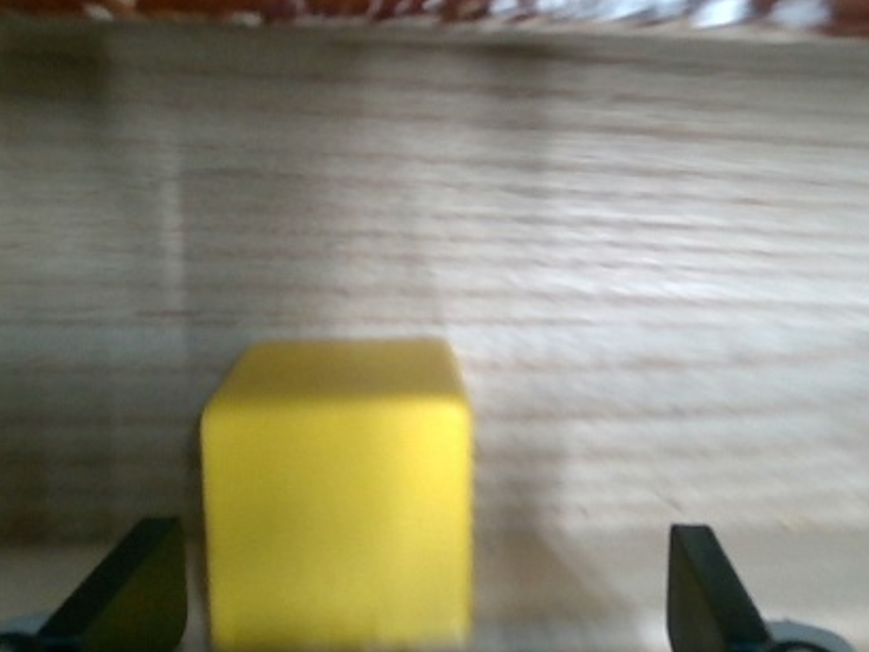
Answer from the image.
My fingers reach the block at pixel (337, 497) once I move 1.7 cm to the left, 1.4 cm up and 1.0 cm back.
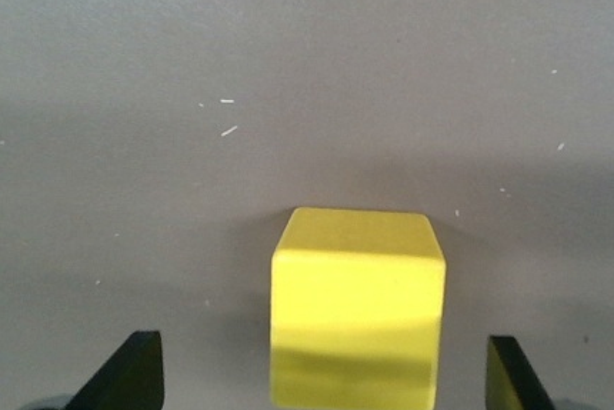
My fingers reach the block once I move 0.9 cm to the right, 1.4 cm up and 0.4 cm back.
